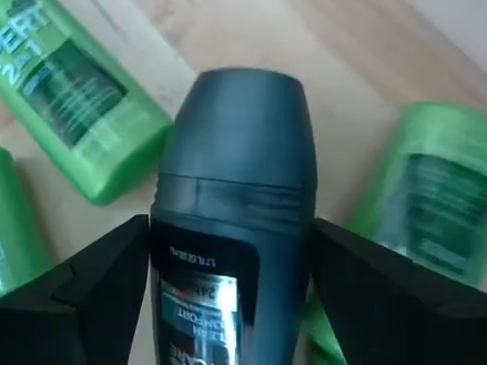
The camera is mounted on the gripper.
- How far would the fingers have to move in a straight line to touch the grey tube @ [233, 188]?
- 0.029 metres
